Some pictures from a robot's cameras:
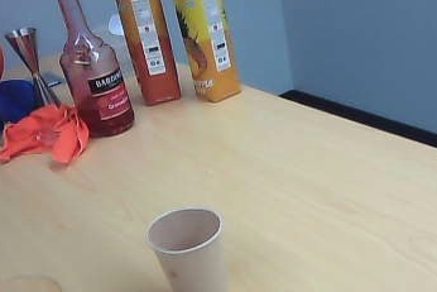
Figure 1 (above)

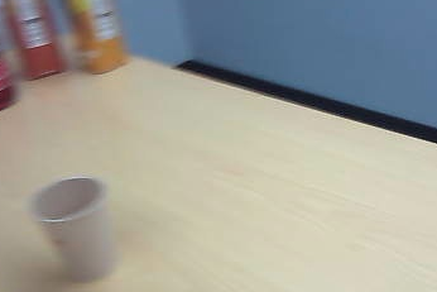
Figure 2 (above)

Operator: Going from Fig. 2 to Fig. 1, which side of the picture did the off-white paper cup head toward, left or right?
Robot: Right.
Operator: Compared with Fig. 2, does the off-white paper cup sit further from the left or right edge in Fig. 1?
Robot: Left.
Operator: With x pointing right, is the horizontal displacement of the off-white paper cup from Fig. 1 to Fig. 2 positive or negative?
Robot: Negative.
